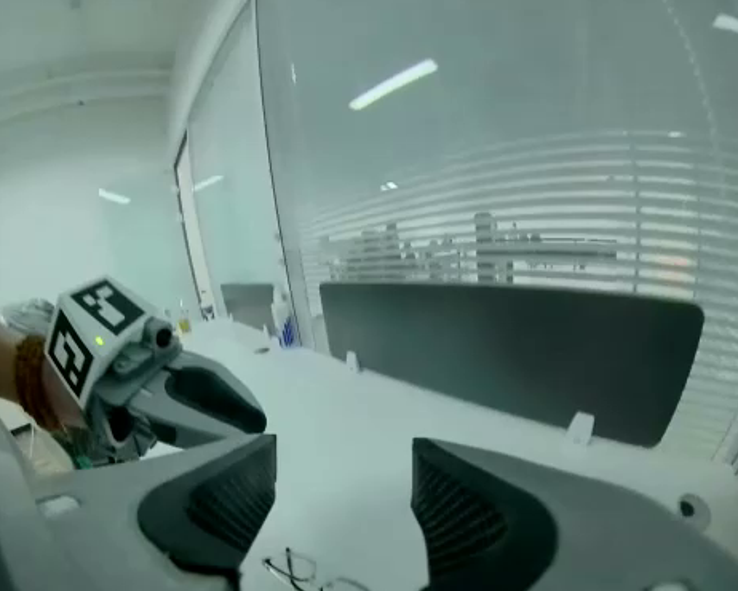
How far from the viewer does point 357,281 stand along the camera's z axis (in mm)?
611

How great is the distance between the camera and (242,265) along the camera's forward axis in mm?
1076

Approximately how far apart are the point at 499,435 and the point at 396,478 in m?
0.201

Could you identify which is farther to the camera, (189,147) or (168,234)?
(168,234)

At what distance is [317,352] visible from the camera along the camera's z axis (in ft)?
2.663

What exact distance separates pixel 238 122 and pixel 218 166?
0.327 metres

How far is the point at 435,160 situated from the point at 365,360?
0.504m

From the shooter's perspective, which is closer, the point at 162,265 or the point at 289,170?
the point at 289,170

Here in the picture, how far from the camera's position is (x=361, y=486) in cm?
30.9

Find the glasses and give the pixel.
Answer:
(323, 587)

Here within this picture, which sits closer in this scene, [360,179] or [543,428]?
[543,428]

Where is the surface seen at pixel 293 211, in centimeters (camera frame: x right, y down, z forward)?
(-24.3, -27.8, 74.5)

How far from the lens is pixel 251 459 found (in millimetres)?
66

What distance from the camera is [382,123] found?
0.475 m

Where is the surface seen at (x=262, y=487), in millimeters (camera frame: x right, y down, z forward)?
(-39, 73, 70)

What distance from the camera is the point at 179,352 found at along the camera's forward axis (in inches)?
7.39

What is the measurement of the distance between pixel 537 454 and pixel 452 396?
8.02 inches

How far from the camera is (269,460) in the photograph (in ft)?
0.258
